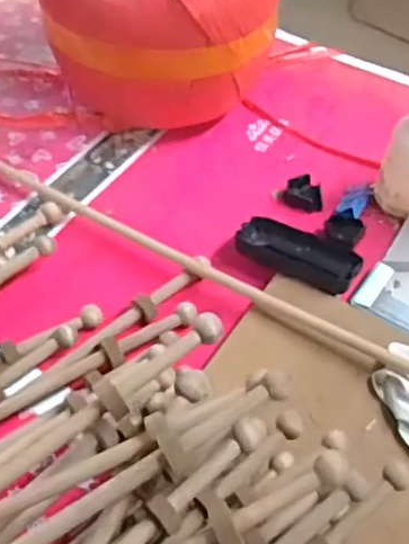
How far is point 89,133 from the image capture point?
0.686 metres

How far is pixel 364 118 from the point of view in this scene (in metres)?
0.687

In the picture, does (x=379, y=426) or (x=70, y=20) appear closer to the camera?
(x=379, y=426)

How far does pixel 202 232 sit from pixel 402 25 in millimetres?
1288

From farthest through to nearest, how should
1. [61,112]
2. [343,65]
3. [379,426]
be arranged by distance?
[343,65], [61,112], [379,426]

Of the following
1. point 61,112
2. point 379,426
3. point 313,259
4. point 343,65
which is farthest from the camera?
point 343,65

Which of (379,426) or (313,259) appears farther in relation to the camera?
(313,259)

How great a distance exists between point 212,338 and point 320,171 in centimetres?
30.3

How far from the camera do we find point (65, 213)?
62.2cm

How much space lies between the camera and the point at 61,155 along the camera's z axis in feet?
2.200

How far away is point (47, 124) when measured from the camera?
2.251ft

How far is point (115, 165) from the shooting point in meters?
0.668

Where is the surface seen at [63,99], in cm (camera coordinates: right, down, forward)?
(-14.7, -18.4, 71.7)

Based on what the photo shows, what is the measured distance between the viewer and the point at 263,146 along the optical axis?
677 millimetres

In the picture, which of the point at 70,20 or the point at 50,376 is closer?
the point at 50,376

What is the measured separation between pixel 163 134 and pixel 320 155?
0.536 feet

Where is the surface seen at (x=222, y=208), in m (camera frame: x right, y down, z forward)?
(0.019, -0.062, 0.637)

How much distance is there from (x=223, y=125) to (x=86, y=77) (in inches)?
5.71

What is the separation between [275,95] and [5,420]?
1.426 feet

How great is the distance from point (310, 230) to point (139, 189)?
17.6cm

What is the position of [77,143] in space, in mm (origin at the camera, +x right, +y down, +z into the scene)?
(-126, -131, 681)

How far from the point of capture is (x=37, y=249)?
1.853 ft

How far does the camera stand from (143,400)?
481mm
